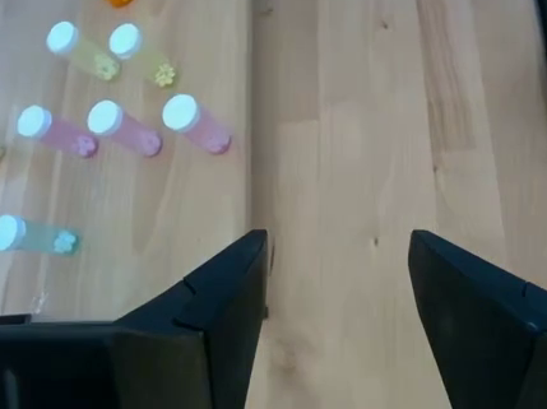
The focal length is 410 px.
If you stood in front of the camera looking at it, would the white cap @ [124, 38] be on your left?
no
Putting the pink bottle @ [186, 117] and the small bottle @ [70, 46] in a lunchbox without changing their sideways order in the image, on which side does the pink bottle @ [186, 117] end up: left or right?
right
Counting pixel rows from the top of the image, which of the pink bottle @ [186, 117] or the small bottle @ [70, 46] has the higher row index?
the pink bottle
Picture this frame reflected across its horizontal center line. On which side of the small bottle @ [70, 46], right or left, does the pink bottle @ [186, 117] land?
right
